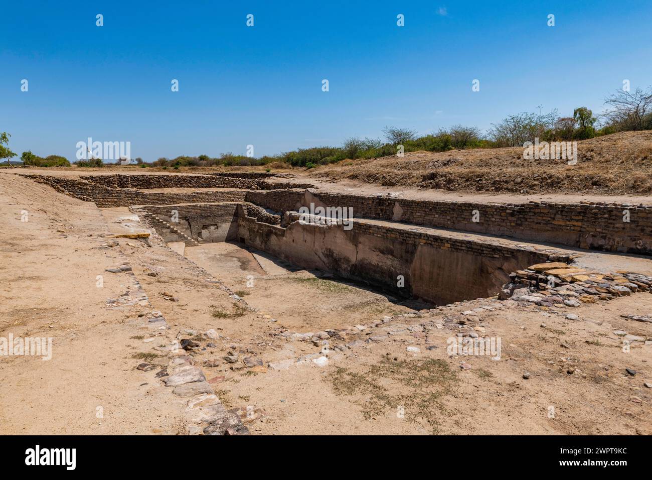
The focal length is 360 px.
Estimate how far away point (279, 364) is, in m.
3.79
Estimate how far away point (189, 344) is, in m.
4.02
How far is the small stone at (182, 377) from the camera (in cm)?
289.3
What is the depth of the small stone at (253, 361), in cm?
384.8
